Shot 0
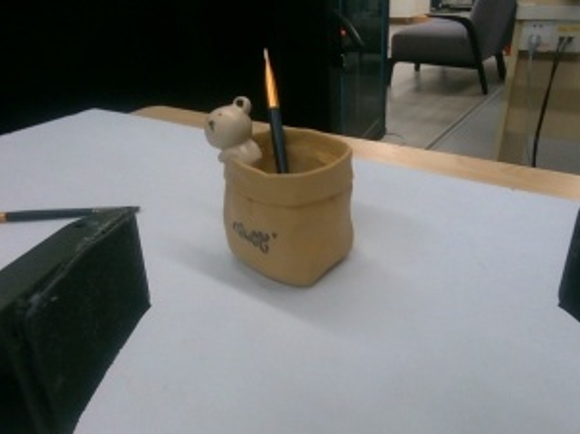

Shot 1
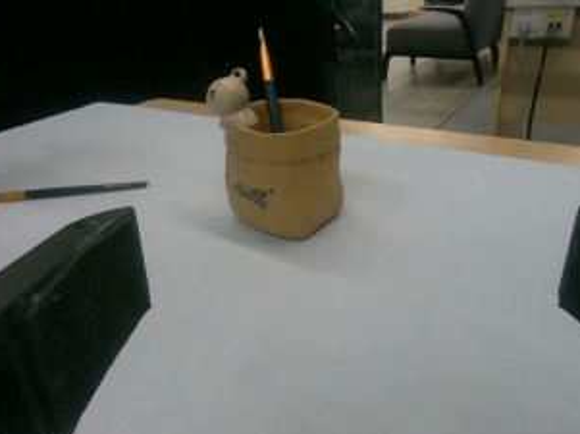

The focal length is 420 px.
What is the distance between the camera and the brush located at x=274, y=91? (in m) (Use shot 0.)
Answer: 0.277m
